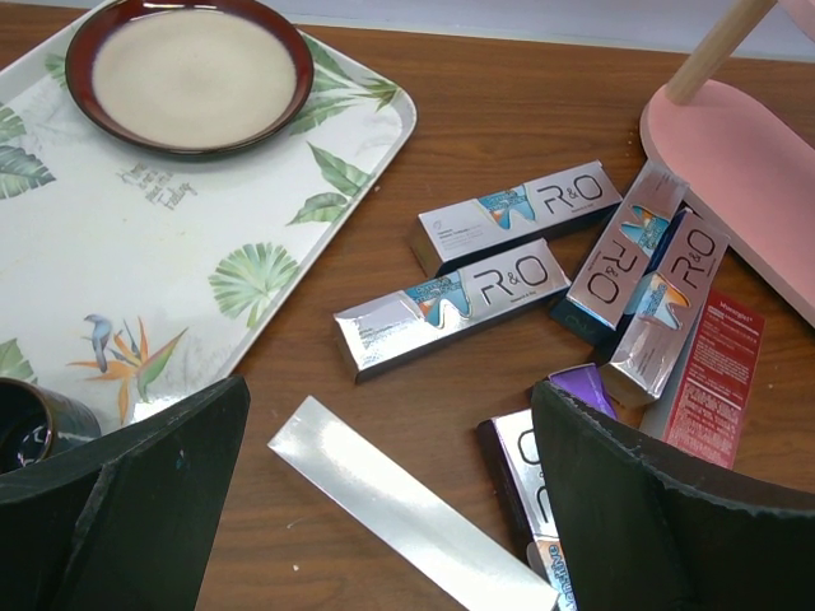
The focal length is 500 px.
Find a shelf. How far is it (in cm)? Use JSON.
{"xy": [751, 177], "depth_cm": 50.2}
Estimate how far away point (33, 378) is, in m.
0.33
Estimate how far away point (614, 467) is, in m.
0.09
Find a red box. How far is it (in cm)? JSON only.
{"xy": [712, 376], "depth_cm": 38.9}
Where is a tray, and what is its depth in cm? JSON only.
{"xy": [166, 267], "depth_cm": 37.9}
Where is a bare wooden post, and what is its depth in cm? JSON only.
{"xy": [718, 46], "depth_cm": 46.5}
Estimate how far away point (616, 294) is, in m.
0.40
